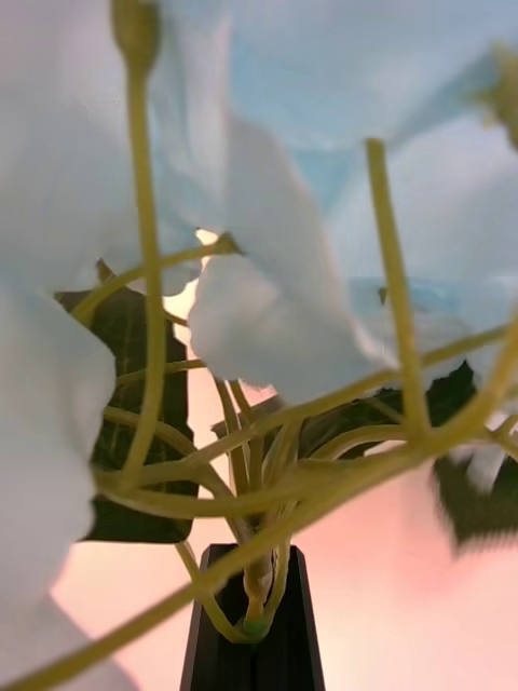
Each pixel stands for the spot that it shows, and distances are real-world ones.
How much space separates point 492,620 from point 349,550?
12.5cm

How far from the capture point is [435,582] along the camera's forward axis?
294 millimetres

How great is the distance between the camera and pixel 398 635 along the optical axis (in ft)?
0.947

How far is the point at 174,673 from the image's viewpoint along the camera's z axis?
0.261 metres

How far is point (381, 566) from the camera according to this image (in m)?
0.287

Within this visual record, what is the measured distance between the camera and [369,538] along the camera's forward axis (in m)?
0.286

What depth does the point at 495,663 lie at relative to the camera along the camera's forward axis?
301 mm

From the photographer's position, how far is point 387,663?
0.942ft

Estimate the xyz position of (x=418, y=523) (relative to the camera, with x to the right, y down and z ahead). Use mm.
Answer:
(113, 124, 293)

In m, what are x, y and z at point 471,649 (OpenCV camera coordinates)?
(0.153, 0.216, 0.298)

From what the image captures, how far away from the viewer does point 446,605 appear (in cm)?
29.5

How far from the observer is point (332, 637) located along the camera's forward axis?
282mm

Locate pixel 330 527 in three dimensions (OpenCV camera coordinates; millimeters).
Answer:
(50, 121, 282)

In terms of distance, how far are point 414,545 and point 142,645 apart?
7.45 inches

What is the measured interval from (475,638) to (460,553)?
0.062 meters
